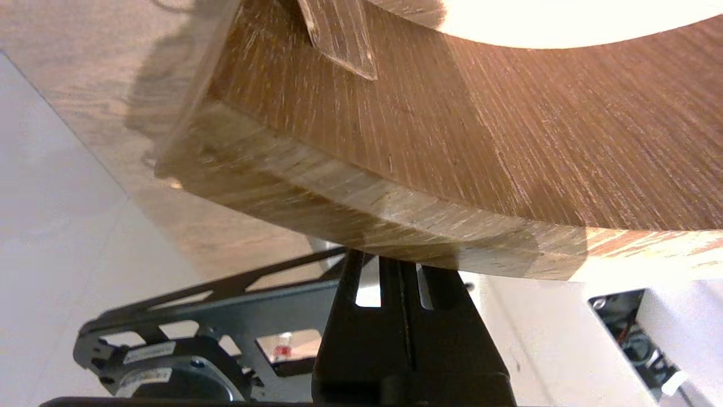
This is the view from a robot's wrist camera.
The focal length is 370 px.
**How much distance separates the camera from the spot at (66,211) (centimetres)? Format: JSON**
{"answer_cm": 75.7}

**Distance of the spot at (113,129) from the lens (centimetres)? Format: JSON**
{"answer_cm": 81.0}

**Need depth of the spot at (623,372) from the camera. [centimetres] Format: JSON**
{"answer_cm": 17.8}

**For this image, determine the depth of the spot at (202,379). [centimetres] Format: JSON**
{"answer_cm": 30.1}

**camera to the spot at (122,354) distance pls
[centimetres] Format: JSON**
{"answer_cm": 30.4}

**how far apart the spot at (66,211) and the spot at (202,379)
[centimetres] Format: JSON**
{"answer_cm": 67.8}

**Calculate the distance from the spot at (113,129) to the spot at (122,354). [centimetres] Format: JSON**
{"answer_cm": 68.4}

